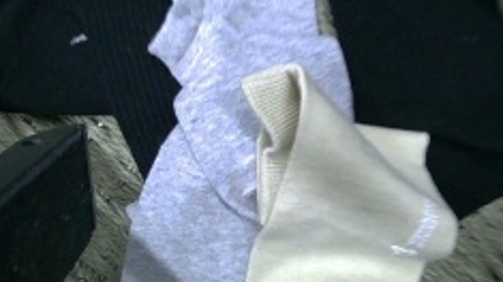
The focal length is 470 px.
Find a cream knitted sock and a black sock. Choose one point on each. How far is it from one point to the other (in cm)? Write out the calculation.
Cream knitted sock: pixel (358, 221), depth: about 17.8 cm
Black sock: pixel (439, 84), depth: about 20.3 cm
Difference across the image: about 6.7 cm
Depth difference = 20.3 - 17.8 = 2.5 cm
Distance = sqrt(difference across the image^2 + depth difference^2) = sqrt(6.7^2 + 2.5^2) = 7.2 cm
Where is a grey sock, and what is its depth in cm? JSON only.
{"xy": [238, 30], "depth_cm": 19.7}
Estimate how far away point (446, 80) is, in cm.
20.3
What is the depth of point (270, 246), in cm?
19.0
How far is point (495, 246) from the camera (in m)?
0.21
